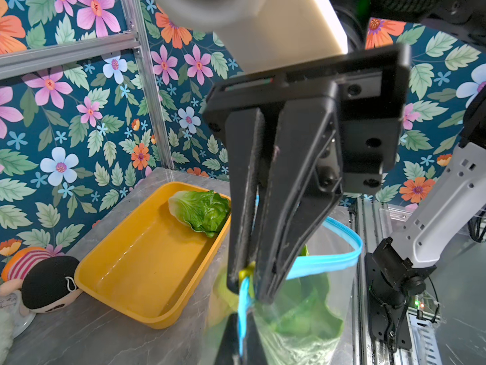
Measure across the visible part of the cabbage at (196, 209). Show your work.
True size ≈ 9.2 cm
Opposite edges: (189, 225), (206, 191)
Size in pixels = √((206 - 189)² + (225 - 191)²) = 38 px
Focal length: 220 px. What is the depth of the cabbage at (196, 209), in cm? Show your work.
Distance = focal length · true size / size in pixels = 220 · 9.2 / 38 = 53.3 cm
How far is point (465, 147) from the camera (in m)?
0.29
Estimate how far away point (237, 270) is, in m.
0.10
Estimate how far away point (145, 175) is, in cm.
83.2
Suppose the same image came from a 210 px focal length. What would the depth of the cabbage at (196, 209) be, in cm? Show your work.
Distance = focal length · true size / size in pixels = 210 · 9.2 / 38 = 50.8 cm
